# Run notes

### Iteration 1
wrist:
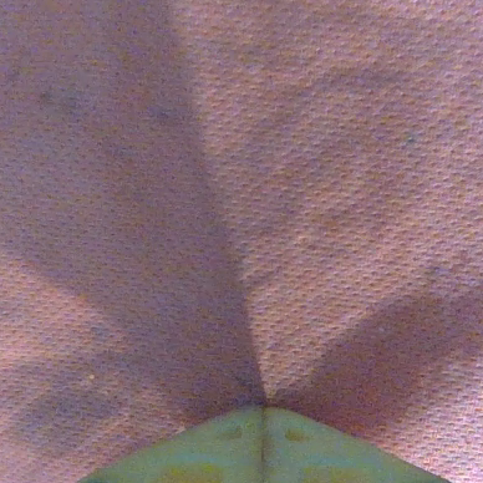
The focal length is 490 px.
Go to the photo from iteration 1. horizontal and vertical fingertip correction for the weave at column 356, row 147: Right 0.02 m, then up 0.05 m

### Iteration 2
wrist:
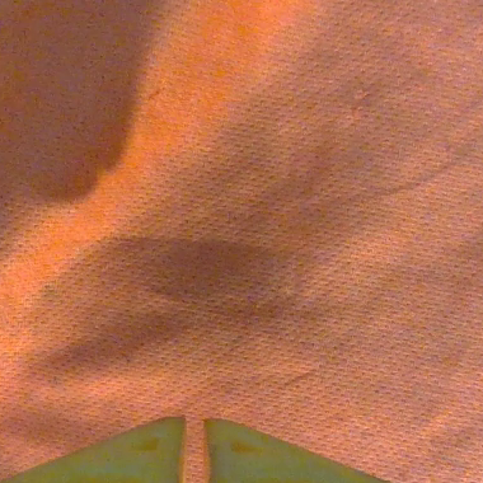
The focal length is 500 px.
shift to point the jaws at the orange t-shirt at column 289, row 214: Right 0.02 m, then up 0.03 m
